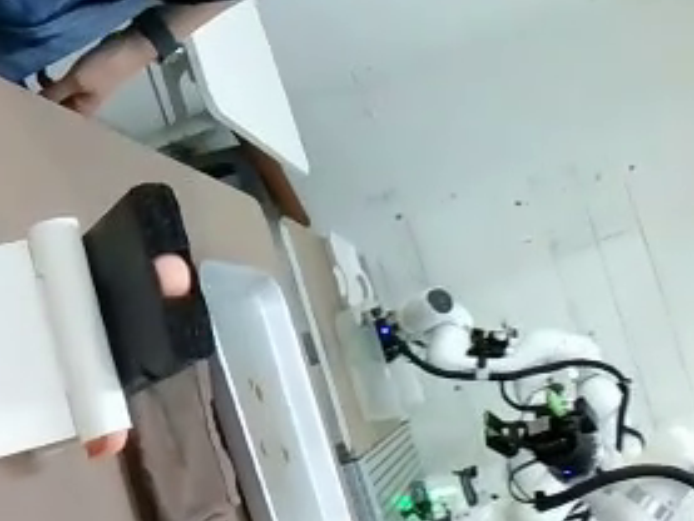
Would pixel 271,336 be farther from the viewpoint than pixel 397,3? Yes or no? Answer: No.
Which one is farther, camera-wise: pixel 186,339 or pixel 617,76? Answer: Pixel 617,76.
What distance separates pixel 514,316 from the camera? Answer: 12 ft.
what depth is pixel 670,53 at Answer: 12 ft.
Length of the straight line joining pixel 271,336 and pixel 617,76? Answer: 10 ft.
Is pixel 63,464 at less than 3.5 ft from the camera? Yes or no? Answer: Yes.
